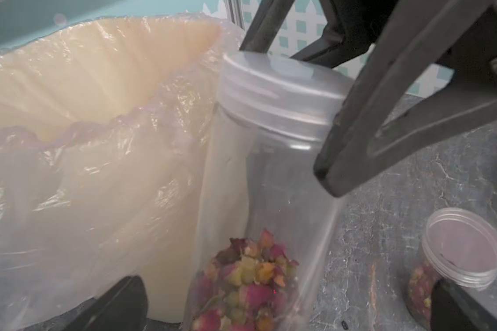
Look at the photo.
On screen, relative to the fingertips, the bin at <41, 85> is higher.
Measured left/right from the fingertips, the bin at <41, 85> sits 24.7 centimetres to the left.
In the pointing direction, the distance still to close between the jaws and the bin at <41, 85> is 22.2 centimetres.
